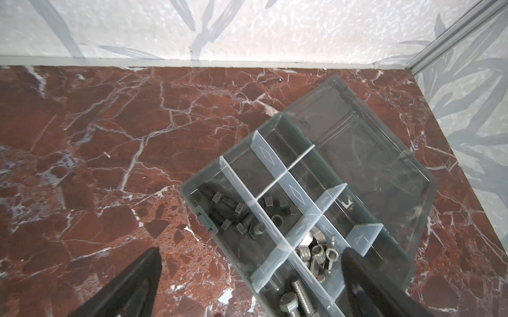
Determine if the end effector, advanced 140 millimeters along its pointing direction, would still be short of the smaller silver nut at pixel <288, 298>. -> no
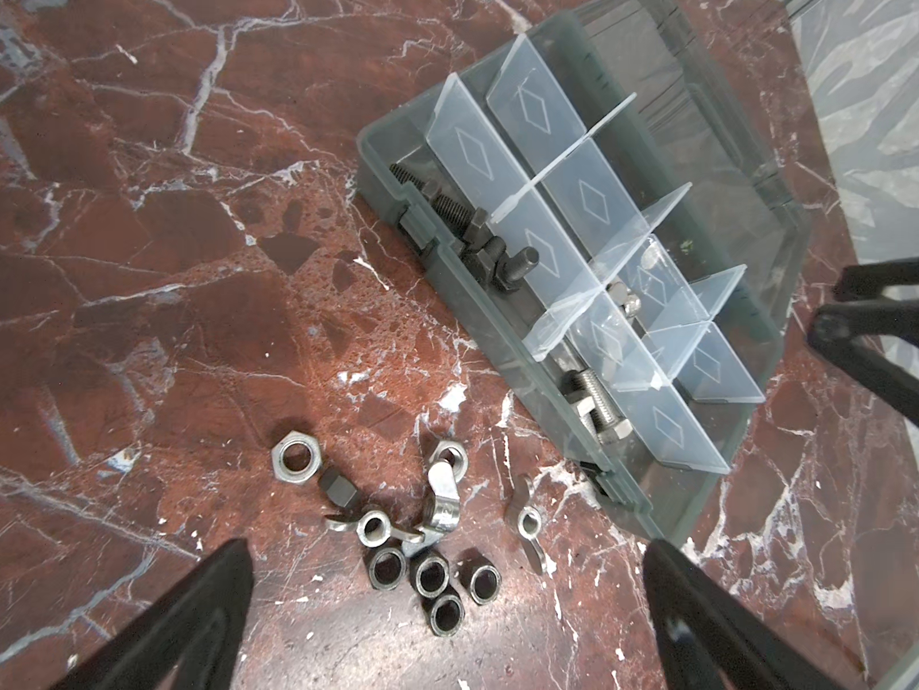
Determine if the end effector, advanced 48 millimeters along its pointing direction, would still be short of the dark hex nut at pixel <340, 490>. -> yes
